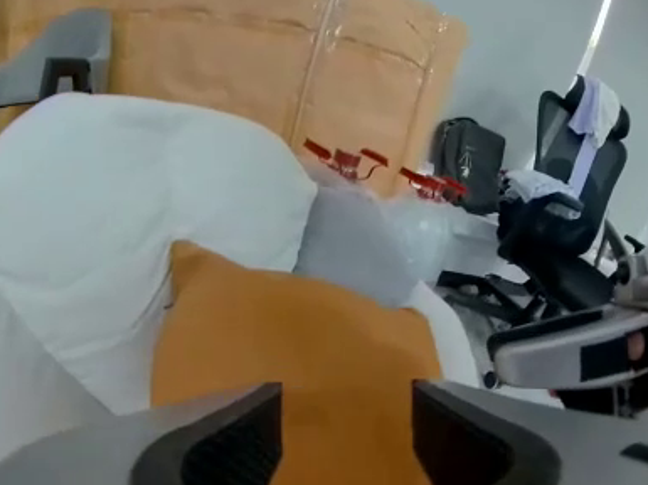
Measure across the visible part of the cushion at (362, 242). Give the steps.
Real size: about 18.4 cm
Opposite edges: (308, 223), (405, 258)
Apparent size = sqrt((405 - 308)^2 + (258 - 223)^2) = 103 px
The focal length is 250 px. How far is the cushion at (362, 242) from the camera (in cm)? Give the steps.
Distance from the camera = focal length * real size / apparent size = 250 * 18.4 / 103 = 44.7 cm
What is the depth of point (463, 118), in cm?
98.4
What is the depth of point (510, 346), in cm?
13.1
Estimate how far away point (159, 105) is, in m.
0.234
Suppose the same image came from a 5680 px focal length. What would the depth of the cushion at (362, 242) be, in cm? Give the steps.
Distance from the camera = focal length * real size / apparent size = 5680 * 18.4 / 103 = 1014.7 cm
